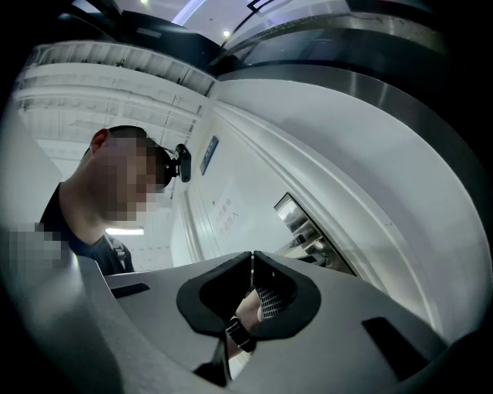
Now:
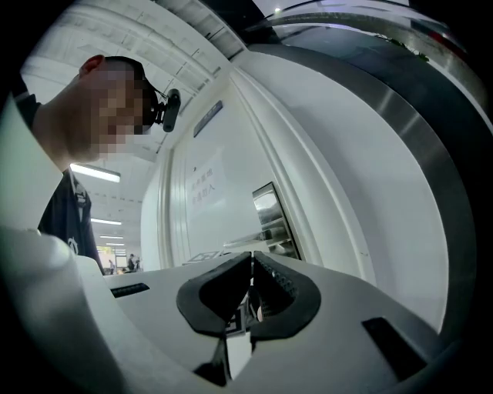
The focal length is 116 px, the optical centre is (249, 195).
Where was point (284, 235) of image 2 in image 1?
[315, 234]
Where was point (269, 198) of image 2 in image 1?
[290, 206]
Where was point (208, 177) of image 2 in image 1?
[228, 206]
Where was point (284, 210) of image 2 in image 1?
[307, 212]
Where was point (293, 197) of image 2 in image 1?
[310, 198]
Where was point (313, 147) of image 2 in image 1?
[311, 150]
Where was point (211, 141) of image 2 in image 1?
[220, 173]
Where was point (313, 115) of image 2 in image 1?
[299, 121]
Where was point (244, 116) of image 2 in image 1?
[241, 143]
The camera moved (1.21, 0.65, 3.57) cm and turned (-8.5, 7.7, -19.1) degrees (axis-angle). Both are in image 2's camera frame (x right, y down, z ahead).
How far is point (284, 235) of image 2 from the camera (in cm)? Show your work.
Match in image 1: (315, 234)
Lens distortion: too large to triangulate
Depth by eye ≈ 25.3 cm
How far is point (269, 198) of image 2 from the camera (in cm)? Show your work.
Match in image 1: (290, 206)
Lens distortion: small
Without the rotation = (290, 206) rotated by (8.5, -7.7, 19.1) degrees = (270, 199)
Disparity in x = 270 - 269 = 1 px, too small to triangulate
Depth by eye ≈ 29.6 cm
